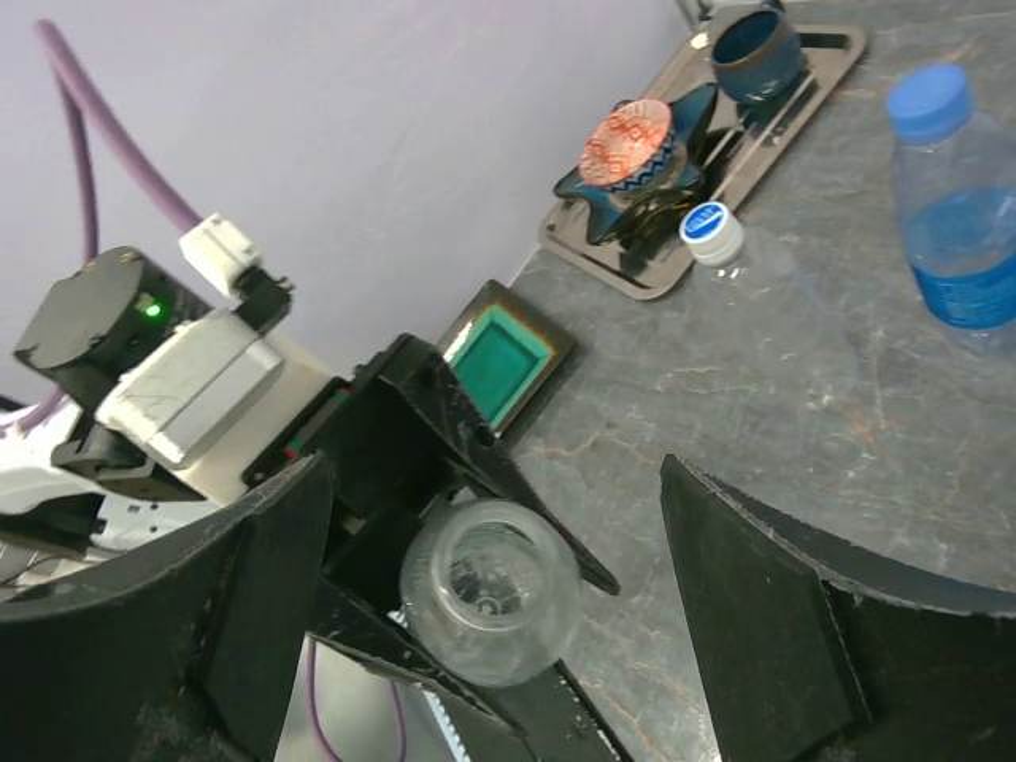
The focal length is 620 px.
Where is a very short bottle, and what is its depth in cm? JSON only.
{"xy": [753, 294], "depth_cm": 38.1}
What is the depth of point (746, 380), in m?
0.537
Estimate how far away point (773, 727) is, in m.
0.088
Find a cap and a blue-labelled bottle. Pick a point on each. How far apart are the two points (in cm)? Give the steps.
Cap: at (929, 103), depth ≈ 28.9 cm
Blue-labelled bottle: at (954, 157), depth ≈ 30.4 cm
Difference across the image ≈ 3.0 cm
Depth difference = 30.4 − 28.9 = 1.5 cm
Distance = √(difference across the image² + depth difference²) = √(3.0² + 1.5²) = 3.4 cm
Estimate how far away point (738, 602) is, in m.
0.101
